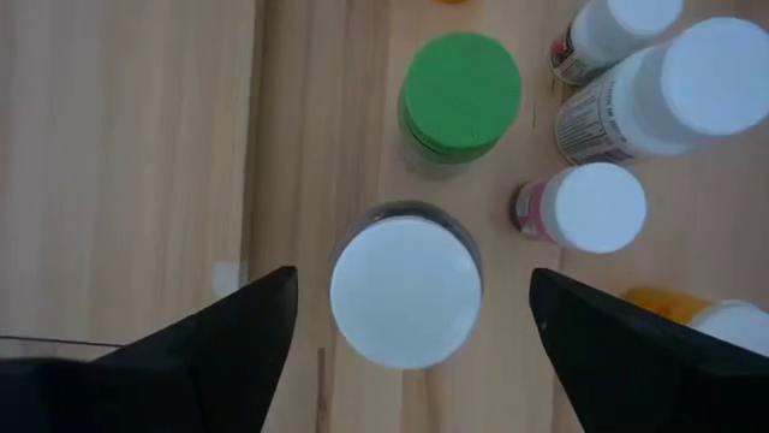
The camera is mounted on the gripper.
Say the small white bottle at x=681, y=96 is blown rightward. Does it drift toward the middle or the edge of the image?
the edge
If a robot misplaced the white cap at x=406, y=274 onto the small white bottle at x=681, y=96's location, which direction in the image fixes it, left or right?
left
